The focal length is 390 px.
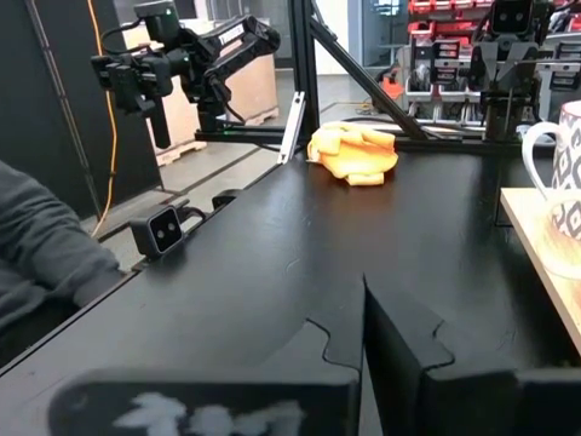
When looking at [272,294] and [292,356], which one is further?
[272,294]

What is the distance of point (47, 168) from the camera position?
2.053 metres

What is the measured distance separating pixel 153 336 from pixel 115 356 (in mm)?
30

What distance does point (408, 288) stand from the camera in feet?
1.144

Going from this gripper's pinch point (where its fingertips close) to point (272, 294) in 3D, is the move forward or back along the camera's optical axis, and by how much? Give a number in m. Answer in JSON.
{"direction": "forward", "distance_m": 0.256}

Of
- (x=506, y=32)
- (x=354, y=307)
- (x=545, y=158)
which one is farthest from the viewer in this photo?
(x=545, y=158)

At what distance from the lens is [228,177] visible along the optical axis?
112.04 inches

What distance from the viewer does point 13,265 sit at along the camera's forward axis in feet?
1.651

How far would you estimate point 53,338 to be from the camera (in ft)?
1.106

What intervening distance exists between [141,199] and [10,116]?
85.5 cm

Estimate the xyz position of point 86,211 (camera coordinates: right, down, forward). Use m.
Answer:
(-1.127, -0.037, 2.273)

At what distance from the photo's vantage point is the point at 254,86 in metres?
3.550

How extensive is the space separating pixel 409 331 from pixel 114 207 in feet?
8.480

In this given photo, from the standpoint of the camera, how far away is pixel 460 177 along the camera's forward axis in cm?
55.8

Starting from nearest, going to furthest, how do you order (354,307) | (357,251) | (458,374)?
(458,374) → (354,307) → (357,251)

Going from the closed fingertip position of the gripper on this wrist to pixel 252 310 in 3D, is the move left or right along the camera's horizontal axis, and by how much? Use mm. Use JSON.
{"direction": "left", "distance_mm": 52}

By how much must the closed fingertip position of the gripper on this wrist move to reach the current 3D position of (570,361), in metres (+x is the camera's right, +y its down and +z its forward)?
(0.177, 0.082, 0.150)

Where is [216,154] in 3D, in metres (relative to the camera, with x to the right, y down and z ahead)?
(-0.611, -0.529, 3.336)

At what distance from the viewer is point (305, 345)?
0.064m

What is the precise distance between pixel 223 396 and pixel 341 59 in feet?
2.342

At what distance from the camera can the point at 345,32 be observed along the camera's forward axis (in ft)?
13.931

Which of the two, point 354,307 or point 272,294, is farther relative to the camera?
point 272,294

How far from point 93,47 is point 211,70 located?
1.725 m

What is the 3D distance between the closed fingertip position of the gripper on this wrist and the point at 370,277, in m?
0.271

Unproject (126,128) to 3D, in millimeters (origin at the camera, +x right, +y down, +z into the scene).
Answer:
(-970, -529, 2419)

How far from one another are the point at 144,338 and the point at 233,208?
0.236 metres

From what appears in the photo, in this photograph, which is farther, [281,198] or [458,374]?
[281,198]
